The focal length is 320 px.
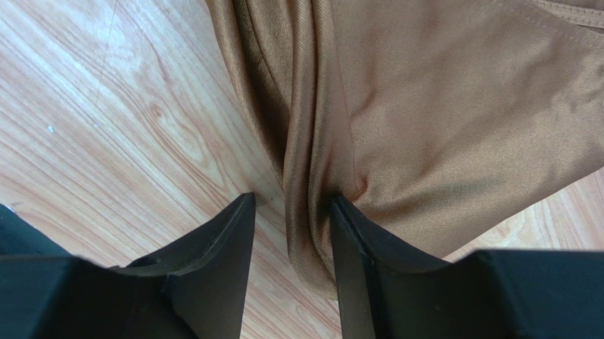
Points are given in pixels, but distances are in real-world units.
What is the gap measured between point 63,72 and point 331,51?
0.344 feet

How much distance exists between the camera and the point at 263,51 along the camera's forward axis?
130mm

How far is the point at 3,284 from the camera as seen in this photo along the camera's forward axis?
0.106 ft

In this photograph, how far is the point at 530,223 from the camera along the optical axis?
0.194 m

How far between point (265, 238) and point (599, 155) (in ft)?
0.610

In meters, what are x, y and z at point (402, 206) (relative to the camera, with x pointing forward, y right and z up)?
(0.166, 0.051, -0.019)

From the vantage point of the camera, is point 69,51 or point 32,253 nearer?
point 69,51

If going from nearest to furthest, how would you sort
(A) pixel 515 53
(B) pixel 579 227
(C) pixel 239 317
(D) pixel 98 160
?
1. (C) pixel 239 317
2. (D) pixel 98 160
3. (A) pixel 515 53
4. (B) pixel 579 227

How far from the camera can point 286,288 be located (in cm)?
17.2

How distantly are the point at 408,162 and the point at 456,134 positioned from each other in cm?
2.8

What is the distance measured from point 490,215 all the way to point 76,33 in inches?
8.32

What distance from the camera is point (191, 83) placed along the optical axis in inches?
5.16

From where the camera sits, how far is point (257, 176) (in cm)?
14.9

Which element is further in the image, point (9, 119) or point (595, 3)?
point (595, 3)

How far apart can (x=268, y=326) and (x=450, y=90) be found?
6.07 inches

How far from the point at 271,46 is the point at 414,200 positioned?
0.102 metres

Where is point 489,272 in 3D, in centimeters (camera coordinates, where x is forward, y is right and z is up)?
(3.4, 1.9, -1.1)

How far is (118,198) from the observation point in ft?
0.456

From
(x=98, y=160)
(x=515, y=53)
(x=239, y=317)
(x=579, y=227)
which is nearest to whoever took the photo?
(x=239, y=317)

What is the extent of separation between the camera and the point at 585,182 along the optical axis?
0.193m

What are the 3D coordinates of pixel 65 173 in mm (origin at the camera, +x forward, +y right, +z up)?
(131, -99, -1)

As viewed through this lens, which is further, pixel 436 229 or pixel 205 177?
pixel 436 229

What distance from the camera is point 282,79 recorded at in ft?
0.444
